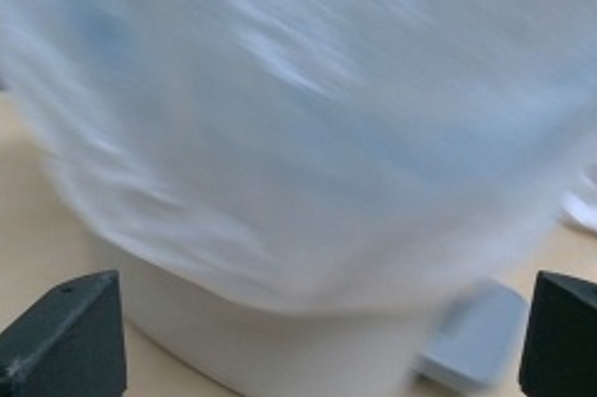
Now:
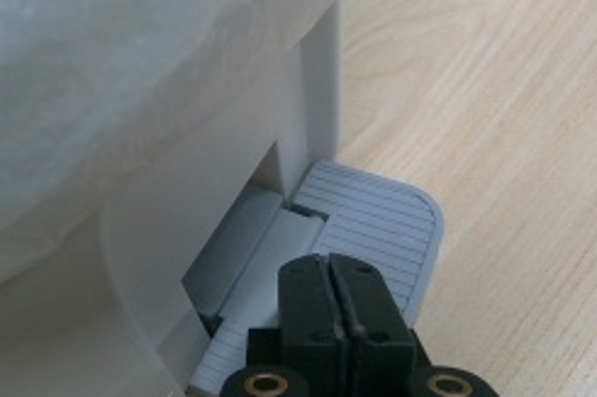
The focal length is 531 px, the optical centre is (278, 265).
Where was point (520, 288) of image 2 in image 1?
hidden
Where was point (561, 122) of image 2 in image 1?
hidden
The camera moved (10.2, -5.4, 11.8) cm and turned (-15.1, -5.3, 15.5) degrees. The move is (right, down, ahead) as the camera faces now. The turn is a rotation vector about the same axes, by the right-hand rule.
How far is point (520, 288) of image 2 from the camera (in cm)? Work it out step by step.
Match in image 1: hidden, so can't triangulate
Depth by eye ≈ 12.5 cm
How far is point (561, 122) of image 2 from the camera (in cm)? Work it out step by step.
Match in image 1: hidden, so can't triangulate
Depth by eye ≈ 15.3 cm
